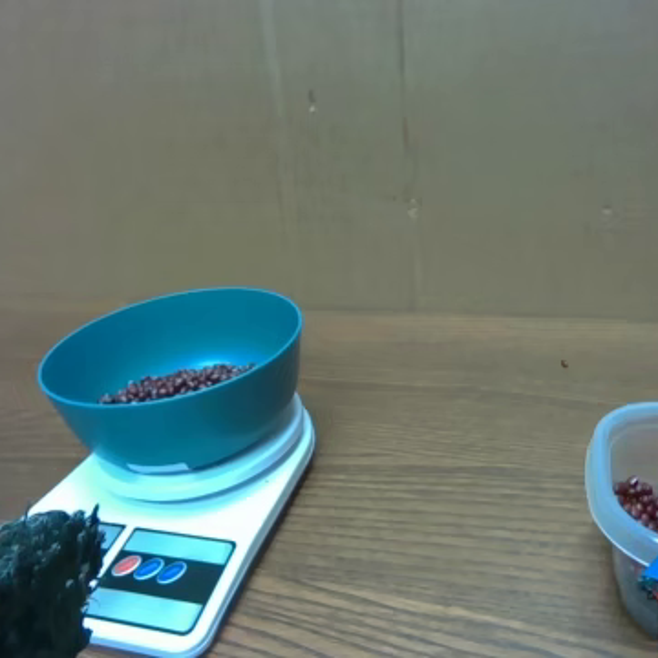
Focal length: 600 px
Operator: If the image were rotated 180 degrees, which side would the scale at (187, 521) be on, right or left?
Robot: right
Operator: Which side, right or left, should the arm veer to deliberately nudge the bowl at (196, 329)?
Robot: left
